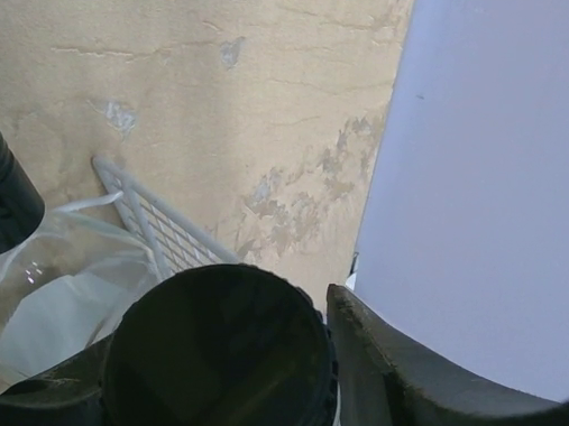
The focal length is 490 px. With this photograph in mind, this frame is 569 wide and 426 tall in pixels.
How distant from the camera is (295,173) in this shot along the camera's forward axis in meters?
0.36

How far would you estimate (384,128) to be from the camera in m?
0.44

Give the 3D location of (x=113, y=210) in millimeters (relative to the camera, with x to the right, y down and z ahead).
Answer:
(-87, -1, 245)

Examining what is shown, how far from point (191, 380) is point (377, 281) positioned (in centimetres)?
50.4

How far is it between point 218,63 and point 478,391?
0.22 m

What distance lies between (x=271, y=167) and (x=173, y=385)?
26.0 centimetres

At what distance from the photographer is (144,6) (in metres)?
0.20

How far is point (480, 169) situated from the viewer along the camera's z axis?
1.380 ft

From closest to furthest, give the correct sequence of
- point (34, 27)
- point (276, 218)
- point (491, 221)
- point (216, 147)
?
point (34, 27) < point (216, 147) < point (276, 218) < point (491, 221)

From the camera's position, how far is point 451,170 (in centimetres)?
43.9

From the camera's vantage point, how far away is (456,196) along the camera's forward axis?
448 mm

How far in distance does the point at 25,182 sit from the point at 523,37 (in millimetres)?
344

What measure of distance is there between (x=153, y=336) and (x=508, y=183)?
1.269 feet

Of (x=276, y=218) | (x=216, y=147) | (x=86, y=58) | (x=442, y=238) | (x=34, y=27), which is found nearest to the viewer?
(x=34, y=27)

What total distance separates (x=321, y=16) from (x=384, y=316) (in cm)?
39.1

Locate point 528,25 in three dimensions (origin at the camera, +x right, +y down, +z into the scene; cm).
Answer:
(16.9, -13.0, 34.8)

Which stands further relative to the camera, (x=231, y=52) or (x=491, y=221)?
(x=491, y=221)

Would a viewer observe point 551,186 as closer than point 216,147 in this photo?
No

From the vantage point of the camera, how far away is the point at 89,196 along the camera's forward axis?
0.23 m

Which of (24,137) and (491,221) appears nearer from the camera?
(24,137)

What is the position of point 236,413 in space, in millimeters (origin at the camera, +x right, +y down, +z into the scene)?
(-8, 33, 79)

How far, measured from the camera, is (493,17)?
36.0 centimetres

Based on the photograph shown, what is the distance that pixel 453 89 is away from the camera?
403 mm
